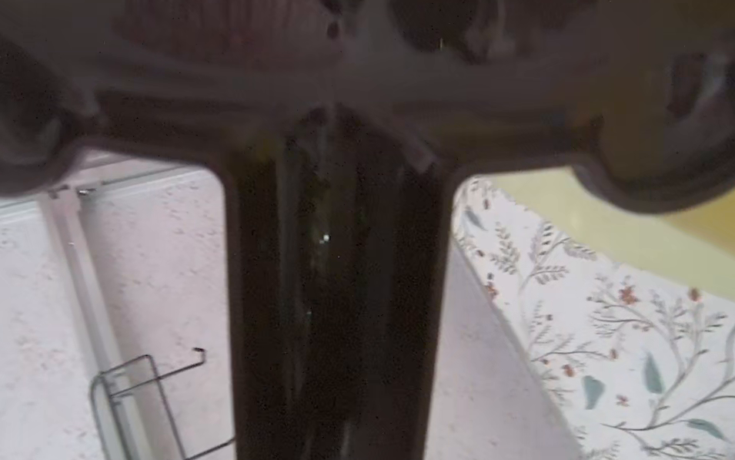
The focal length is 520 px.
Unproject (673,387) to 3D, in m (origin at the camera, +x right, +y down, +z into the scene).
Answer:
(0.224, 0.110, 0.396)

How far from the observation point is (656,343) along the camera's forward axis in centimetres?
40.0

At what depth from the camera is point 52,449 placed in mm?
392

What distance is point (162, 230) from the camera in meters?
0.518

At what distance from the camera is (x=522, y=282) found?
1.642 feet

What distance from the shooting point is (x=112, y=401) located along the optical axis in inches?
15.66

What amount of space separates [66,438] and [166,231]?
20.3 centimetres

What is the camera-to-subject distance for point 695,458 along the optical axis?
394 mm

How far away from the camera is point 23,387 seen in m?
0.405

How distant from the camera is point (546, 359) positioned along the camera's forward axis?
49.8cm

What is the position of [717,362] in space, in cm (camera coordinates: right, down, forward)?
(23.5, 8.5, 36.7)

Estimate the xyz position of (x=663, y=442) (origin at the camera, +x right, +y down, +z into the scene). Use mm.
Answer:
(228, 156, 414)

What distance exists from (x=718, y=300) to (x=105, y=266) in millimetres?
495

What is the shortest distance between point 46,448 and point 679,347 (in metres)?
0.491

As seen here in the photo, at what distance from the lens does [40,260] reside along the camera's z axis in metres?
0.460
